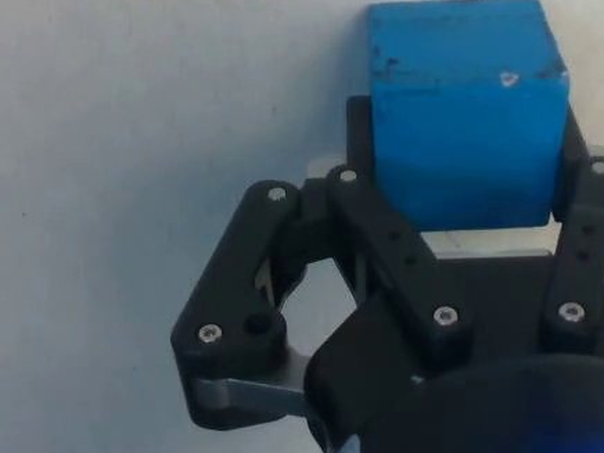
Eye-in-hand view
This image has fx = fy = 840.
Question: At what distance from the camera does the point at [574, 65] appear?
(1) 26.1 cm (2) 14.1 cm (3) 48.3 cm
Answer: 1

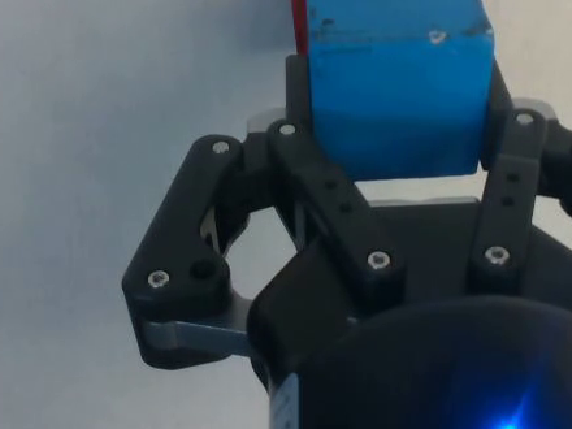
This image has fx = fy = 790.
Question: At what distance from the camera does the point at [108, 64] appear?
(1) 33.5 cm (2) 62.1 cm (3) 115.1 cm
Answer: 1

